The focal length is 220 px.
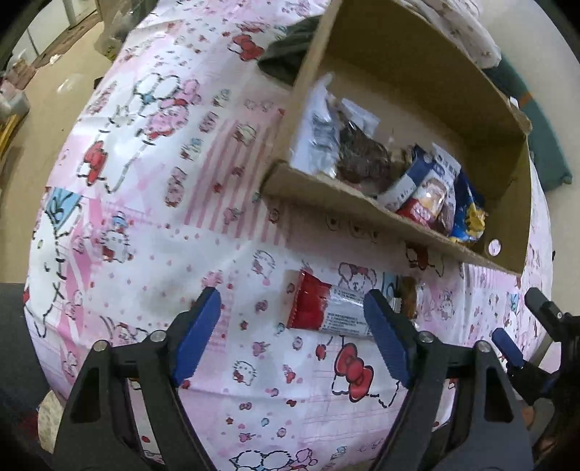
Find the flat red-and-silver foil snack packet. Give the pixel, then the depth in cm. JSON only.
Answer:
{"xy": [328, 308], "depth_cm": 15.3}

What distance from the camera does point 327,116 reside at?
0.420 ft

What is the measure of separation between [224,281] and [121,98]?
21.6 centimetres

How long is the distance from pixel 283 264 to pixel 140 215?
0.12 metres

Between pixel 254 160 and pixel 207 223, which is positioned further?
pixel 254 160

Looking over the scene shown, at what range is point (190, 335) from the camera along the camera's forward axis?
0.07 m

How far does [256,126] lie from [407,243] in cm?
18.4

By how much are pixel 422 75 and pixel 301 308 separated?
256 mm

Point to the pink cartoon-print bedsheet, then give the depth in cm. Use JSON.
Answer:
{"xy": [152, 203], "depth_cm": 14.1}

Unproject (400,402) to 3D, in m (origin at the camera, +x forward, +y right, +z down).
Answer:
(0.161, 0.114, 0.178)

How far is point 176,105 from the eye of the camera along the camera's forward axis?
0.16 meters

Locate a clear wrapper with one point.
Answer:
[409,295]

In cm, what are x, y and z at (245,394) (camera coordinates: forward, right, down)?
(13.0, -3.4, 11.9)

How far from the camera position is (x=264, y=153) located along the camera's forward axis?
17.7 cm

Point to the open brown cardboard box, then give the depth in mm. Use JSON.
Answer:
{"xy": [406, 91], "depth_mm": 197}

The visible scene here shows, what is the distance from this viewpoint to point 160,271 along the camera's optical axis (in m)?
0.14

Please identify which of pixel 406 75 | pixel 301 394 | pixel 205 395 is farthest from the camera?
pixel 406 75

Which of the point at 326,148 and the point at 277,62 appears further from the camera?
the point at 277,62

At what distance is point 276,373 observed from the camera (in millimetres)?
143

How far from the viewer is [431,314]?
19.7 centimetres

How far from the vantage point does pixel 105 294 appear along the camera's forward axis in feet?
0.39
